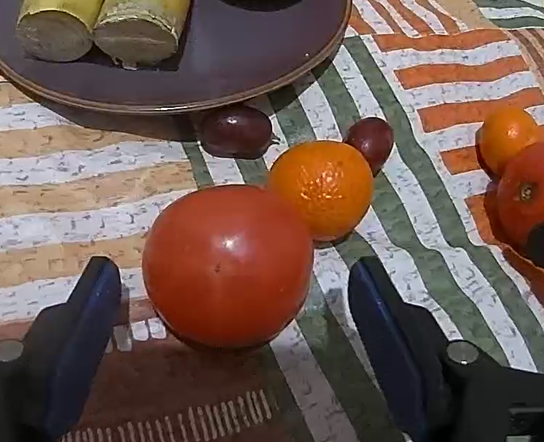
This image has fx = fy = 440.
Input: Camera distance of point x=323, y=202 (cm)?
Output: 14.1cm
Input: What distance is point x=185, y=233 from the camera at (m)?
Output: 0.111m
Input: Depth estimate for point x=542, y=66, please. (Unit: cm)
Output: 23.9cm
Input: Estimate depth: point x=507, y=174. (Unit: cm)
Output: 16.9cm
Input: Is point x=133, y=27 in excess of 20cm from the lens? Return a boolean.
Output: false
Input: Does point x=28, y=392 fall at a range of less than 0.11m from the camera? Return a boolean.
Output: true
